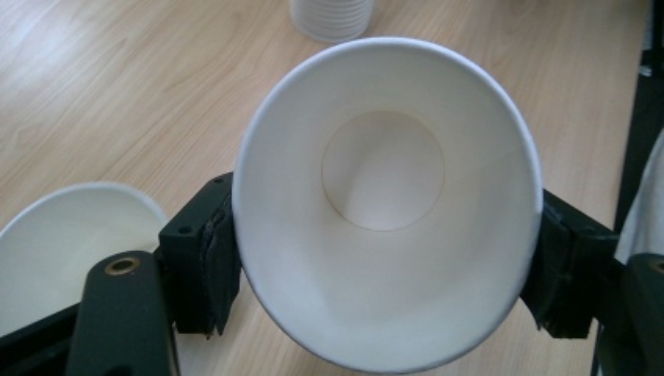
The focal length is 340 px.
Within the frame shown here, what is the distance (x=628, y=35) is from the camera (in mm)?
338

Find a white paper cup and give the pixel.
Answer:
[384,204]

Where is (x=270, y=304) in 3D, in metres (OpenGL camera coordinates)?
(-0.015, -0.028, -0.081)

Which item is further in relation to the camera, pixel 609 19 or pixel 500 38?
pixel 609 19

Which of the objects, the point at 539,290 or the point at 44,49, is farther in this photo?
the point at 44,49

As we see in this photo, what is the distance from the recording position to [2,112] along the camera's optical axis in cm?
24.1

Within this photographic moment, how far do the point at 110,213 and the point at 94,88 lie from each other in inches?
5.68

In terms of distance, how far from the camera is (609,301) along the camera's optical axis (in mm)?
68

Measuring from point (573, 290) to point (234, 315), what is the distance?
0.183m

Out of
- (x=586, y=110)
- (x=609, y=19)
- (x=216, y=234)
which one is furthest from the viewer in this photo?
(x=609, y=19)

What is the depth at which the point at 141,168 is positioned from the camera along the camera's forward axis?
0.771ft

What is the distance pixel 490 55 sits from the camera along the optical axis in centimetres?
30.9

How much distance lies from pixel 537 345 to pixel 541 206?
0.189 m

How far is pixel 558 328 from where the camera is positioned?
0.075 meters

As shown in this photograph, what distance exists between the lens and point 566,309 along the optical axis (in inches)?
2.90

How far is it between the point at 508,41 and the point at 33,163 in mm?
398

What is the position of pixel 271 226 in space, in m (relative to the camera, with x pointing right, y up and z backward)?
(-0.016, -0.010, -0.093)

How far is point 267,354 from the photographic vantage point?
20.0 centimetres
